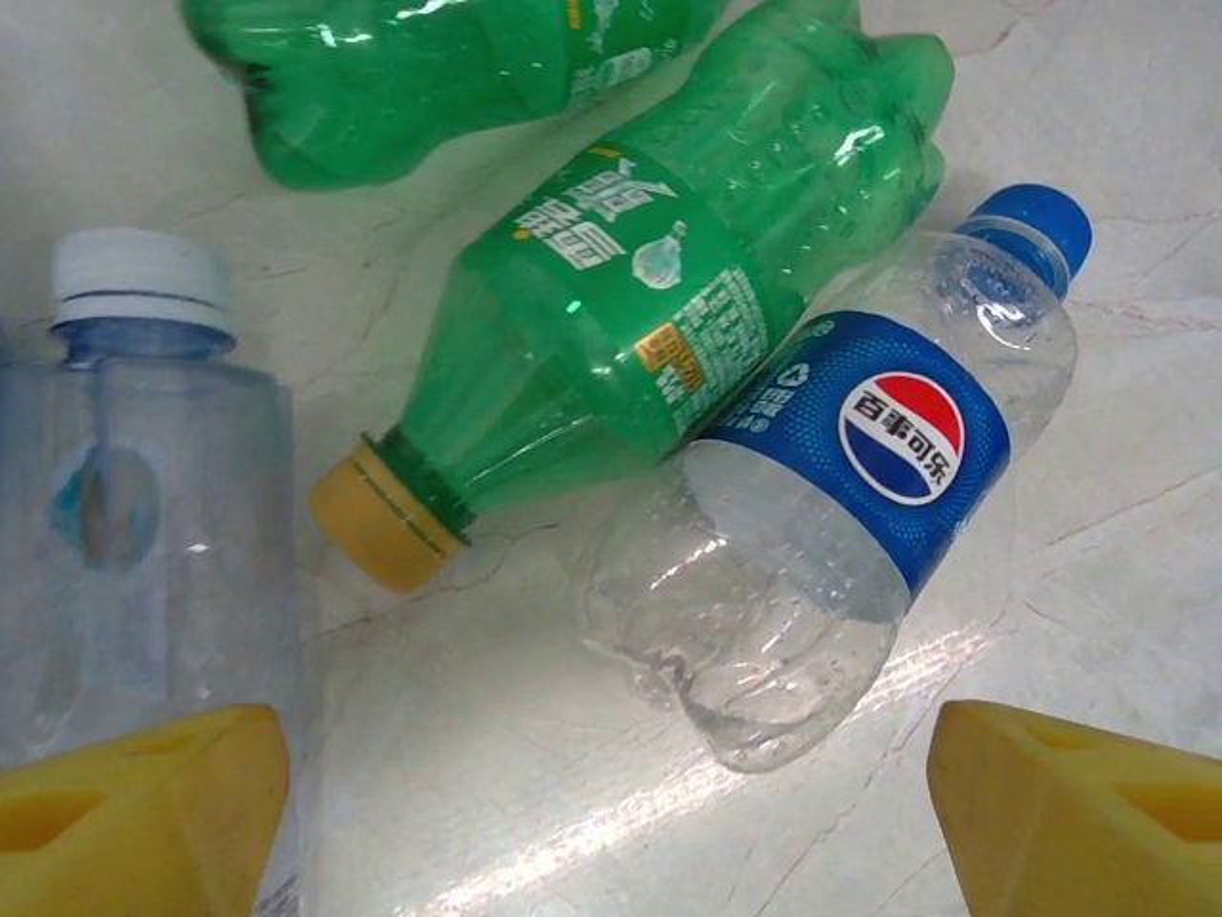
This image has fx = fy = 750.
If someone who confuses left with right were asked to point at the object on the left here, which would they point at, the white cap at x=111, y=272 or the green bottle at x=604, y=316?
The green bottle

From the camera's angle, does the green bottle at x=604, y=316 head right if it's pushed away from the white cap at x=111, y=272?
Yes

